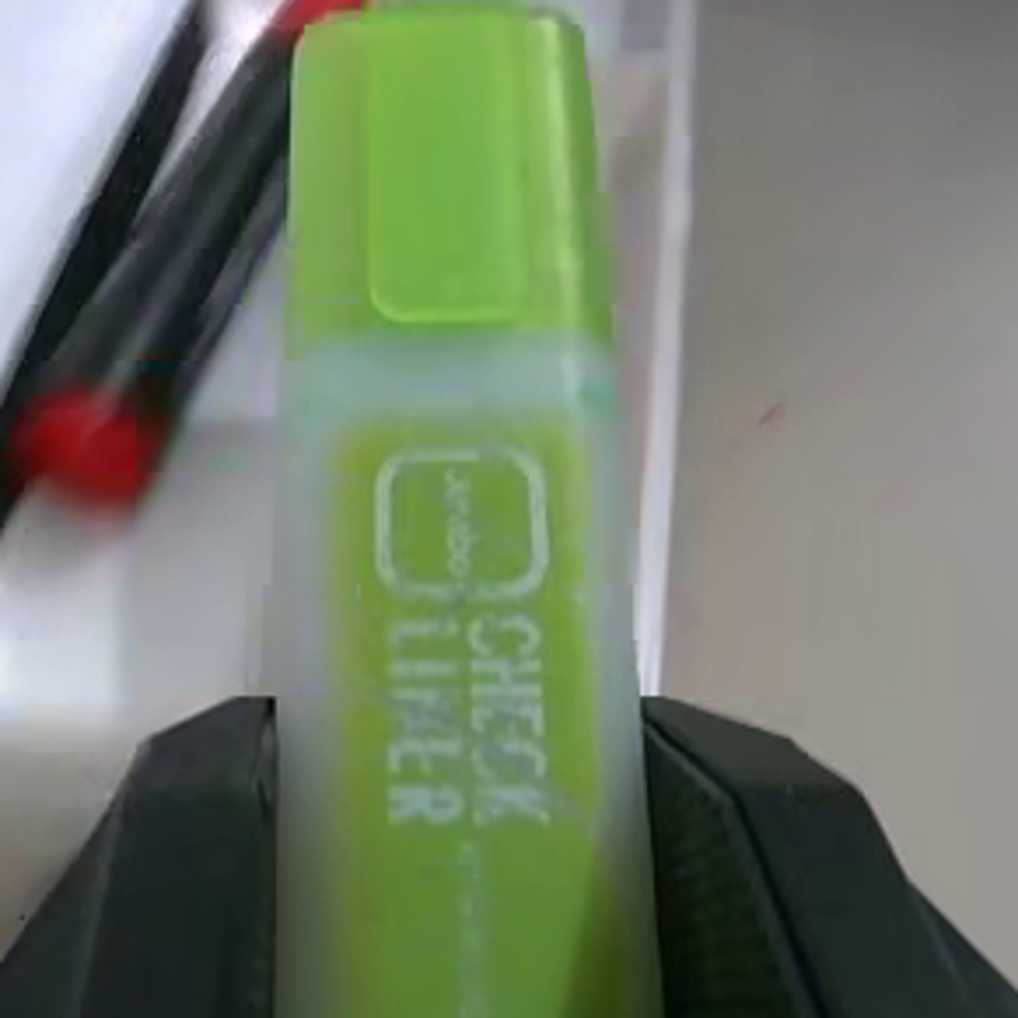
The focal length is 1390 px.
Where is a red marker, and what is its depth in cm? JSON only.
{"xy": [99, 414], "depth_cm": 18.7}
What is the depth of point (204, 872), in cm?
7.2
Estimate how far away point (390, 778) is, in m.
0.08
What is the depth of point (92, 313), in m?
0.20
